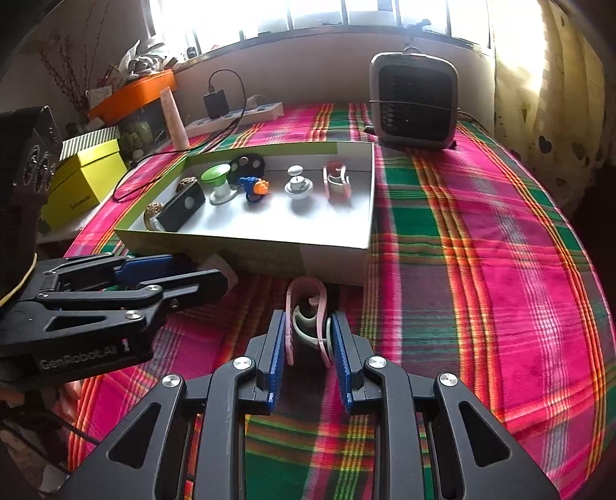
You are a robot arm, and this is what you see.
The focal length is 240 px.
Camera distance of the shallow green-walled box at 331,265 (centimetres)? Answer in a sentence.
The range from the camera to the shallow green-walled box at 331,265 is 14 centimetres.
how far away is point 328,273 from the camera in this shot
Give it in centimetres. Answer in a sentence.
Seen from the camera, point 328,273 lies at a depth of 14 centimetres.
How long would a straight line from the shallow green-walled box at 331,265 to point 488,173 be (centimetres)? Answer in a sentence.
The direct distance between the shallow green-walled box at 331,265 and point 488,173 works out to 26 centimetres.
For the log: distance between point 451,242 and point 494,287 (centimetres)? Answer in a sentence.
The Euclidean distance from point 451,242 to point 494,287 measures 5 centimetres.
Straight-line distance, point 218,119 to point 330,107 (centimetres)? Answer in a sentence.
A straight line from point 218,119 to point 330,107 would be 26 centimetres long.
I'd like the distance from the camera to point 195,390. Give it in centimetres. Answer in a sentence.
The distance between the camera and point 195,390 comes out to 7 centimetres.
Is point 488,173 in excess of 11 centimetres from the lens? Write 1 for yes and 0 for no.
1
